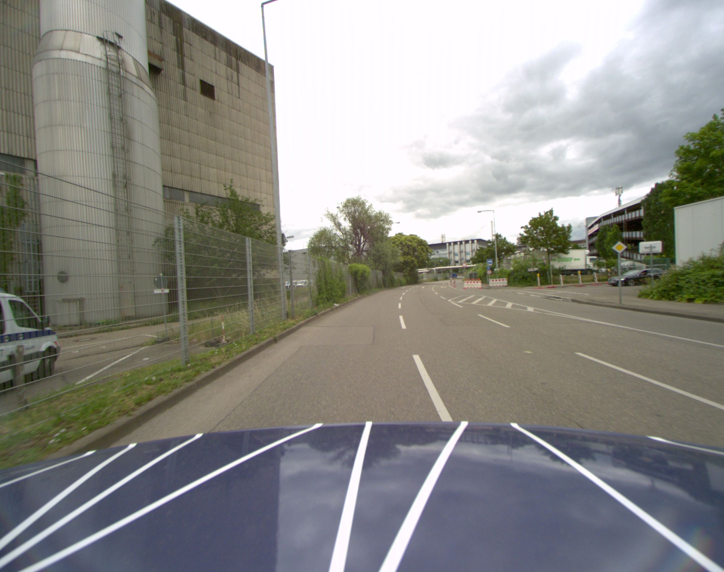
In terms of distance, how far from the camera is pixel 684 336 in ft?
22.8

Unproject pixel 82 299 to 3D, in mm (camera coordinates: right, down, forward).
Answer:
(-16342, 791, 17058)

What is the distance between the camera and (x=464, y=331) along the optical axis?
829cm

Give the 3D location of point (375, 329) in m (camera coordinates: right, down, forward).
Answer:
(0.46, 1.37, 9.08)

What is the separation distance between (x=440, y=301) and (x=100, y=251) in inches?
824

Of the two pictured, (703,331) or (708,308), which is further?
(708,308)

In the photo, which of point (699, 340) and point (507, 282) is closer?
point (699, 340)

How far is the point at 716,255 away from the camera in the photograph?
12924 mm

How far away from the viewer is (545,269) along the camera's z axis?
32165 mm

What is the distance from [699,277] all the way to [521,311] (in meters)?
8.06

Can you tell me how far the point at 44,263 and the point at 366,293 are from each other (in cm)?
2153

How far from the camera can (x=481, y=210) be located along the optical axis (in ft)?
136

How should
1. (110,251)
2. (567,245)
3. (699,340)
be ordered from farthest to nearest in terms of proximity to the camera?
1. (567,245)
2. (110,251)
3. (699,340)

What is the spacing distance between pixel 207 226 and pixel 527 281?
111ft

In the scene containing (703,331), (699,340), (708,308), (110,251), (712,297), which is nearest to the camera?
(699,340)

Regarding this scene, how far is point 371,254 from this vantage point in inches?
1555

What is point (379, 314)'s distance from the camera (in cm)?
1263

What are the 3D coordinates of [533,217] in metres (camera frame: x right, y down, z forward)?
(22.12, -8.74, 35.56)

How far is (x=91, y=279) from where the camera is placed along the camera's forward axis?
56.2 feet

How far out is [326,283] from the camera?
50.9 ft

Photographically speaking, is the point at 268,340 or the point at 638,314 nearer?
the point at 268,340

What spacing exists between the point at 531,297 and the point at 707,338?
1282 cm

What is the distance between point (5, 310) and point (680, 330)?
1705 cm
